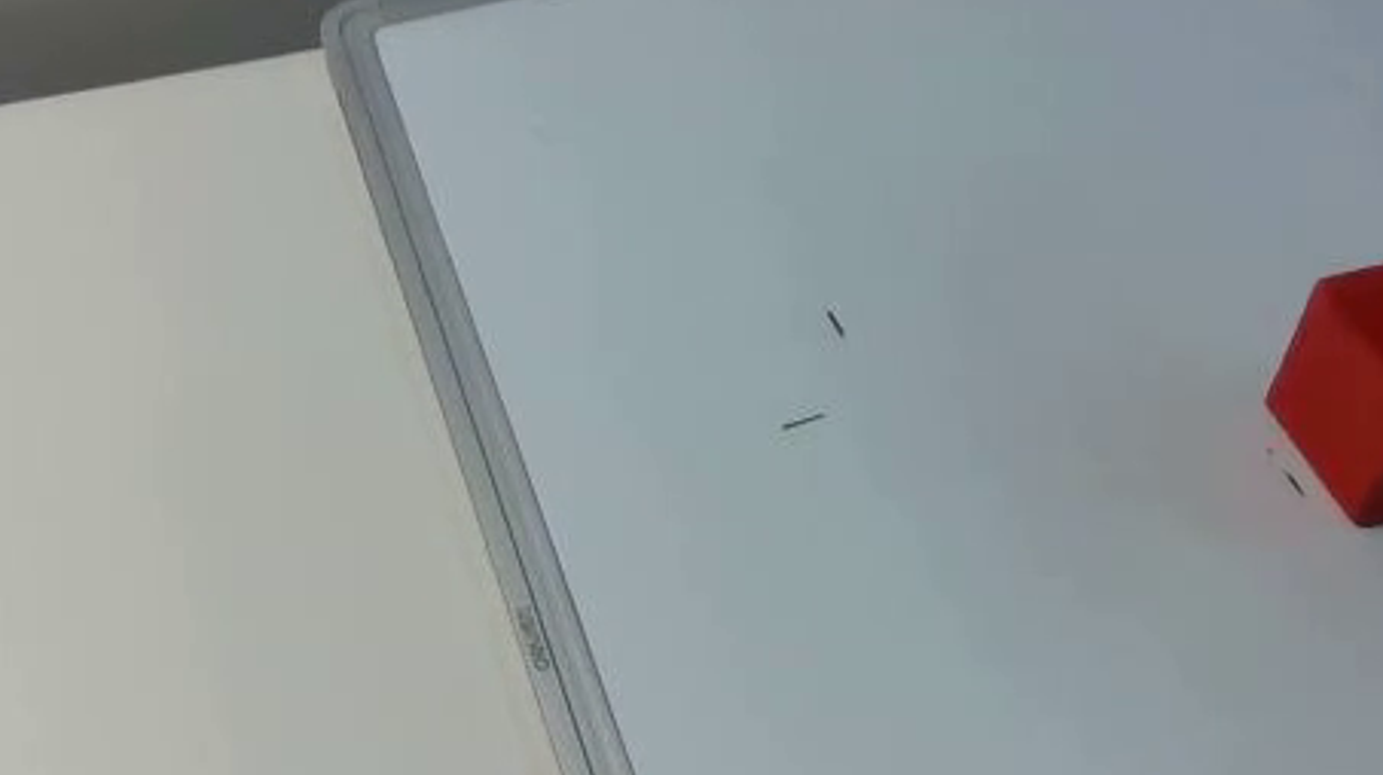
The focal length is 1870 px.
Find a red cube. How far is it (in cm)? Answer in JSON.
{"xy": [1363, 395], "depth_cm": 50.0}
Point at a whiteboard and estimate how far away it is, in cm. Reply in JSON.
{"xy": [1021, 633], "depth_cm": 50.5}
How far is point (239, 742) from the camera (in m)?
0.501
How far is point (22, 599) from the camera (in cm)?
53.3
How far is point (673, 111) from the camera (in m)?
0.641
